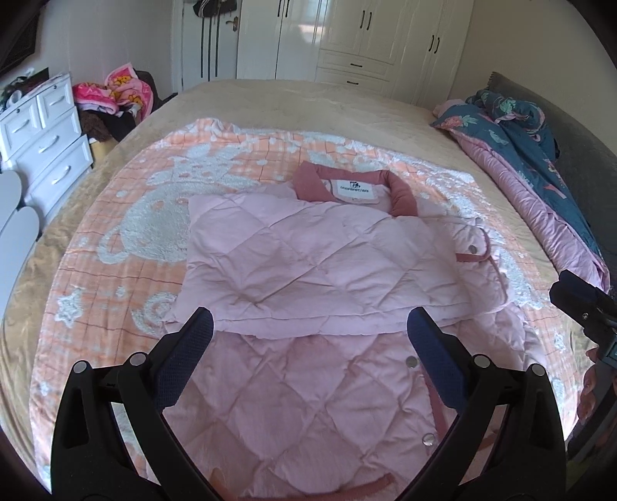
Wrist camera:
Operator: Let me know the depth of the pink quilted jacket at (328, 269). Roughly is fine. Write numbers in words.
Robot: twenty-four centimetres
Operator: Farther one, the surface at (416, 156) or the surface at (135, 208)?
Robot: the surface at (416, 156)
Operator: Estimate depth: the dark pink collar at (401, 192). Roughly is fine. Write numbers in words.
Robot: forty-two centimetres
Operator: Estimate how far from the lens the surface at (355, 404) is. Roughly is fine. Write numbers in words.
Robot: nineteen centimetres
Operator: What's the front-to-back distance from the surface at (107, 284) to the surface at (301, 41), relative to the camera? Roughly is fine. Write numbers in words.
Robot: one hundred forty-two centimetres
